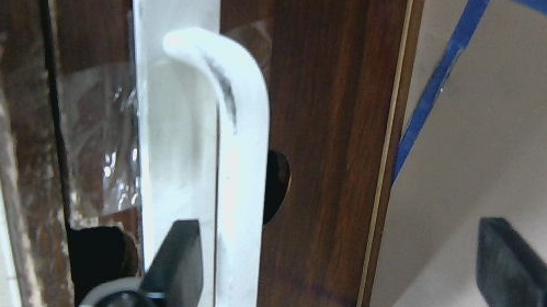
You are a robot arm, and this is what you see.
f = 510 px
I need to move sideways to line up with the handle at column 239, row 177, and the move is 1.1 in left.
